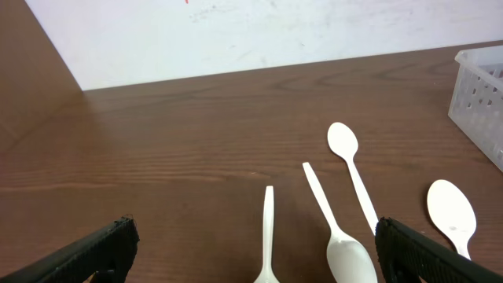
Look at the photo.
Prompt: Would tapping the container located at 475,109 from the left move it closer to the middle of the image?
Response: no

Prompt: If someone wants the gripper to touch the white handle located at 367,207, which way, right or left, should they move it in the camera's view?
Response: right

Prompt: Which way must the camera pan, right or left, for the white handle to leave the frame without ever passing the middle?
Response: left

